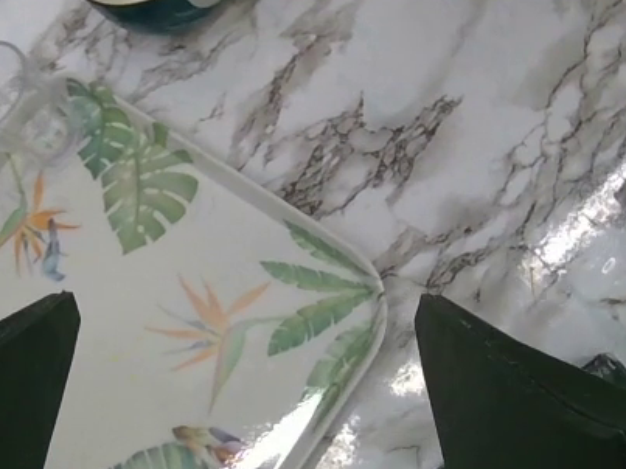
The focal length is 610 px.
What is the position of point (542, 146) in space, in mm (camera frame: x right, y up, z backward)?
(123, 47, -336)

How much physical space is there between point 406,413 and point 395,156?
14.3 cm

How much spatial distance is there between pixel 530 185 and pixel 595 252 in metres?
0.047

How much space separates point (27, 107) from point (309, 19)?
19.9 cm

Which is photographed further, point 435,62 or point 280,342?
point 435,62

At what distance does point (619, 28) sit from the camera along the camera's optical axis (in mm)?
341

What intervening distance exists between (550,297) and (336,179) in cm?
13.2

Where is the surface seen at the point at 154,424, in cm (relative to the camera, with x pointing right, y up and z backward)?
(-9.1, -10.9, -34.4)

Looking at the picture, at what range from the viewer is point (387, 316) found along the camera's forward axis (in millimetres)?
333

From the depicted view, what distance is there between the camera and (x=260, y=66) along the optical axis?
1.288ft

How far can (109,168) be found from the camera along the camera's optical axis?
1.299 feet

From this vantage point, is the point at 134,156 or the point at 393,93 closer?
the point at 393,93

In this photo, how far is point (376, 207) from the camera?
1.148 feet

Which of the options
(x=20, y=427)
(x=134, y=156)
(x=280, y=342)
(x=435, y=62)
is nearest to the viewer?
(x=20, y=427)

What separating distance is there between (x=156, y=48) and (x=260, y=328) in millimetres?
212

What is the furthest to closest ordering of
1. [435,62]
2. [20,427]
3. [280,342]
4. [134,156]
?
[134,156]
[435,62]
[280,342]
[20,427]

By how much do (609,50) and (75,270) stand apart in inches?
13.38

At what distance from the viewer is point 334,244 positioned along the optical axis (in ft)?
1.123

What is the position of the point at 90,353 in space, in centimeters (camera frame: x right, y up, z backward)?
(-13.6, -7.3, -36.4)

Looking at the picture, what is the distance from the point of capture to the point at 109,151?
40.0cm

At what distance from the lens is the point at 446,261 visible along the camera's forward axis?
0.333 m

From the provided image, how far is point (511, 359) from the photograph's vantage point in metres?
0.103

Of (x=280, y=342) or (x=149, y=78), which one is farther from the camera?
(x=149, y=78)
